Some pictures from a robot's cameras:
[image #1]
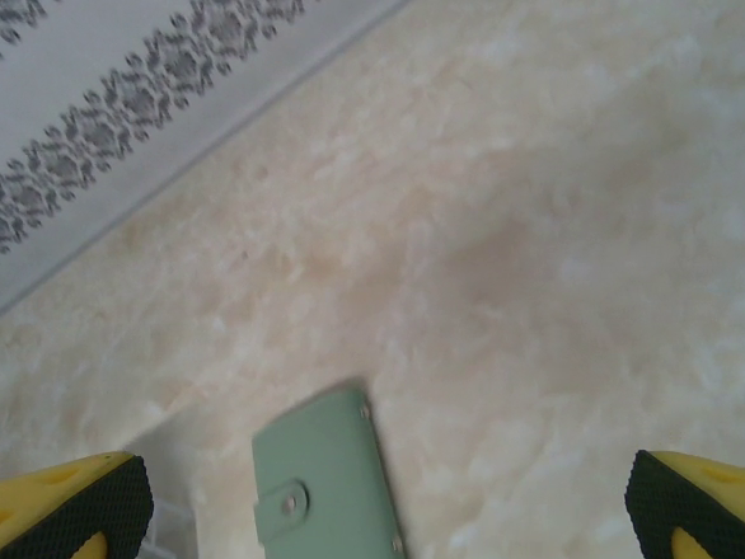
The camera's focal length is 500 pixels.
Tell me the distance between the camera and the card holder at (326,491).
270 mm
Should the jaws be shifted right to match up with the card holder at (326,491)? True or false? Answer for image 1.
false
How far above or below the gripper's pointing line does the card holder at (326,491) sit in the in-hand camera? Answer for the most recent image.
down 145 mm
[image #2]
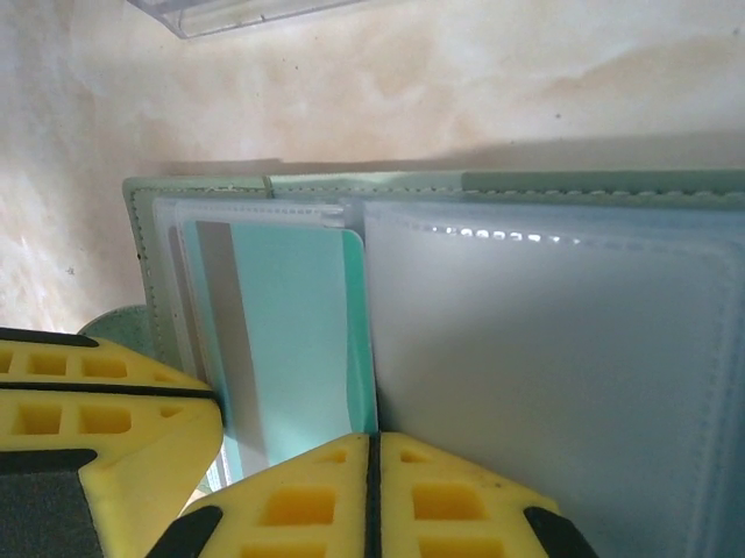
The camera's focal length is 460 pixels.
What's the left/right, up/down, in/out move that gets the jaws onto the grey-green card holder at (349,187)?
left 5 mm, then up 51 mm, then forward 19 mm
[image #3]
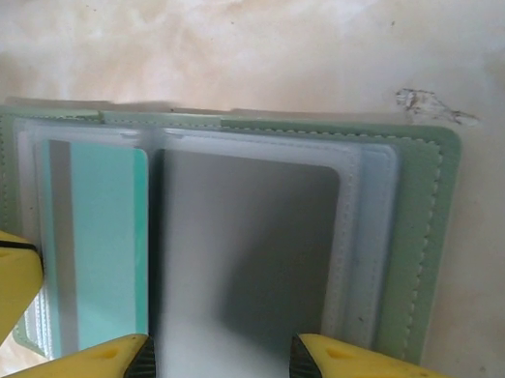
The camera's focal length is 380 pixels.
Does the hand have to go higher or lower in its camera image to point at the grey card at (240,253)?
up
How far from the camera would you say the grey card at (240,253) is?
105 mm
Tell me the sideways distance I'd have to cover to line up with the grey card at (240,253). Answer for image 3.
right 5 mm
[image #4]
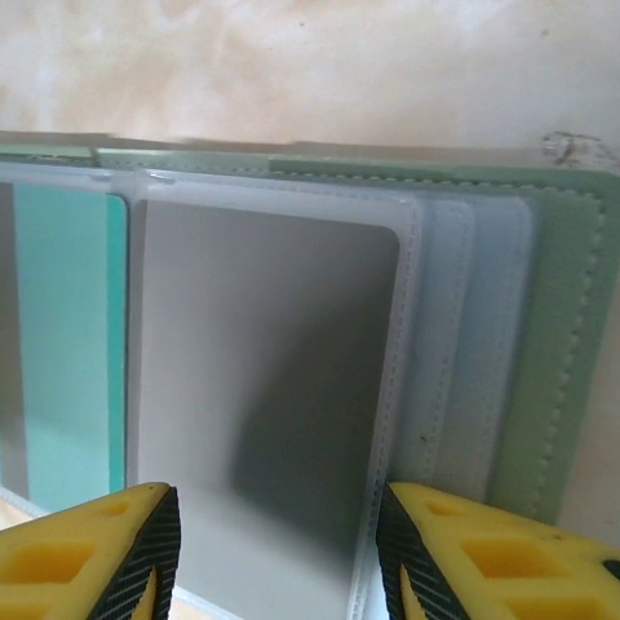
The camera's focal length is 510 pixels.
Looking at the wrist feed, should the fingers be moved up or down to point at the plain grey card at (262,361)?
up
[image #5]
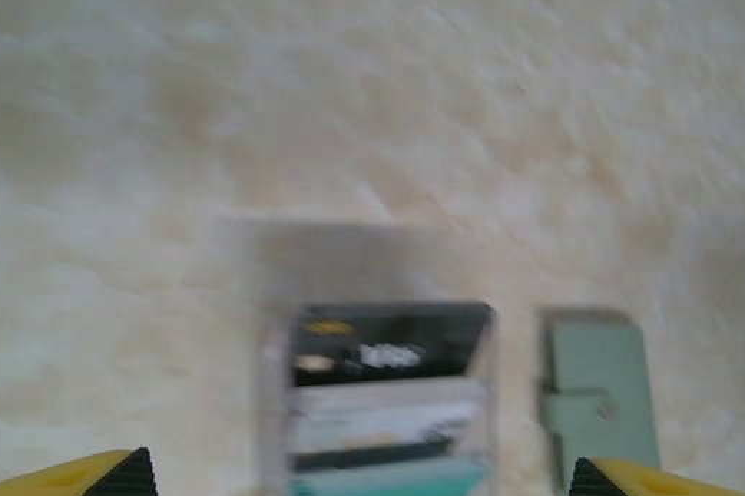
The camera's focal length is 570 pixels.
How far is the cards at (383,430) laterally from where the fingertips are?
right 9 mm
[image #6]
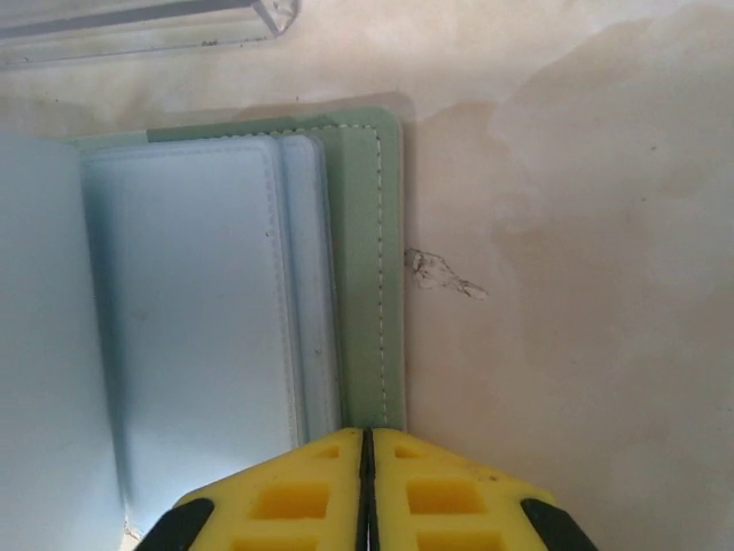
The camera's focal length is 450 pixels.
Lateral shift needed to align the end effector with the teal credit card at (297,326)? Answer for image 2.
left 17 mm
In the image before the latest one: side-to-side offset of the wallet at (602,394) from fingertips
right 143 mm
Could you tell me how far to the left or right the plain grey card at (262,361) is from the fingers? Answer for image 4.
left 3 mm
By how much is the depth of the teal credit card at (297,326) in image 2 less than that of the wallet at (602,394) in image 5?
238 mm
